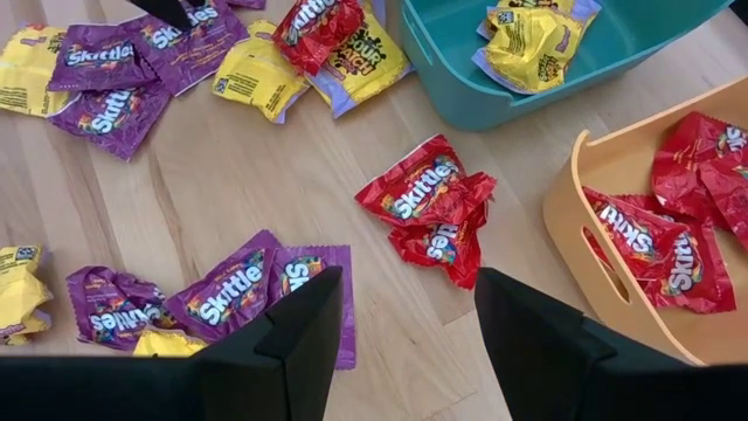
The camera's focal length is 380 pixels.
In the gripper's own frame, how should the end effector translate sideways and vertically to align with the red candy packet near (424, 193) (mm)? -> Right: 25 millimeters and down: 23 millimeters.
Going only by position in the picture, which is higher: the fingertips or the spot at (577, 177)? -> The spot at (577, 177).
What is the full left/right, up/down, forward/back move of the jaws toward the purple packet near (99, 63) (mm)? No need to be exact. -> Left: 230 millimeters, up: 63 millimeters and forward: 227 millimeters.
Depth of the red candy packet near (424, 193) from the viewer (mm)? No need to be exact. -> About 261 millimeters.
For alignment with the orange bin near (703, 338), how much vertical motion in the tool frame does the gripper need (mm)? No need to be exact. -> Down: 105 millimeters.
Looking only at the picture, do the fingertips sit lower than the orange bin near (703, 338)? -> No.
